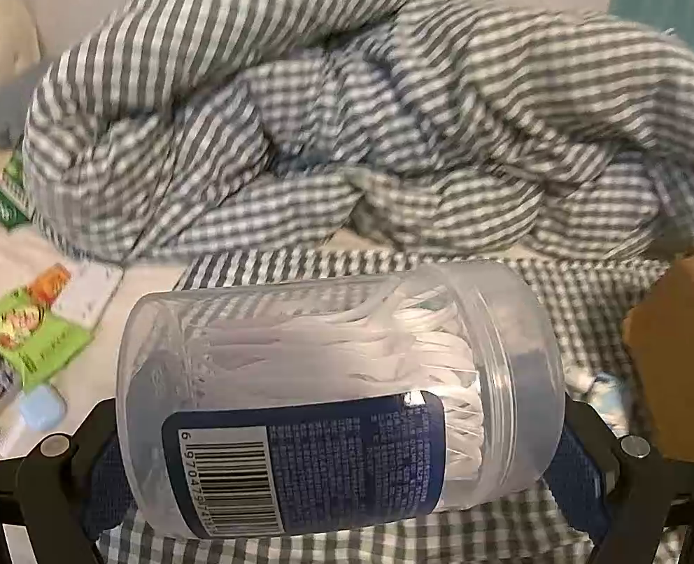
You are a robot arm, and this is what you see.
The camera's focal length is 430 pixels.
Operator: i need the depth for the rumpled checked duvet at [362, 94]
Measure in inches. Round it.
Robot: 19in
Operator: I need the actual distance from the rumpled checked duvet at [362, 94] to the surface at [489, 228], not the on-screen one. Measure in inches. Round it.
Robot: 9in
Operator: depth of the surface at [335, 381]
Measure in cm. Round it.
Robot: 8cm
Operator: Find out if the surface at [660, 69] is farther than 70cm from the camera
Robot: no
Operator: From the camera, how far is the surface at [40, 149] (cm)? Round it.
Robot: 32cm
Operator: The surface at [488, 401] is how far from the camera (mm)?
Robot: 83mm
